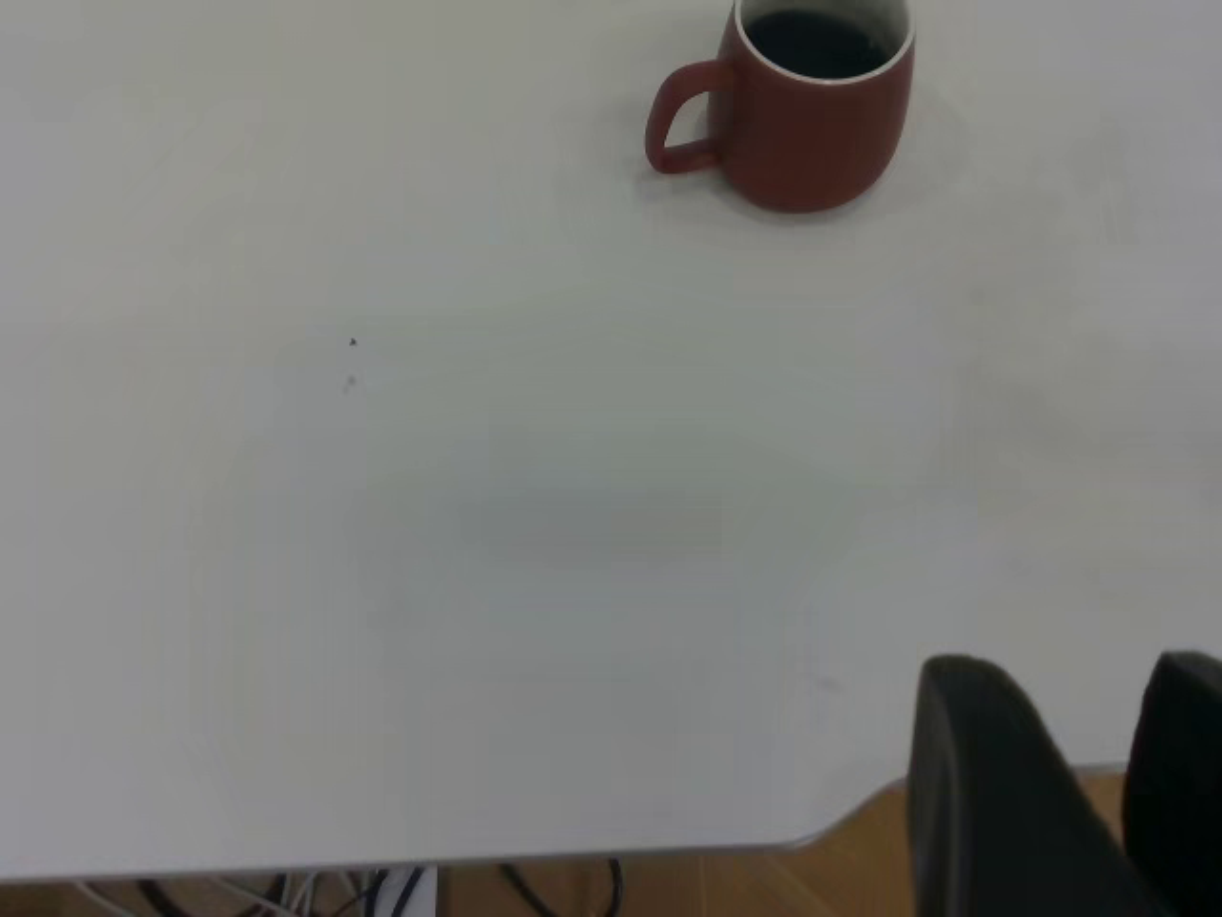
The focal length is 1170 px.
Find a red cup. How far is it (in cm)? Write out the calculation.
Location: (799, 142)
Edges: (653, 106), (905, 106)
Apparent span = 905 - 653 = 252 px
Physical span ≈ 11.4 cm
Distance = focal length * physical span / apparent span = 1170 * 11.4 / 252 = 52.9 cm
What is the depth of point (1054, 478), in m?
0.515
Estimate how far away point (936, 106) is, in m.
0.611
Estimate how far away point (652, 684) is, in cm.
47.5
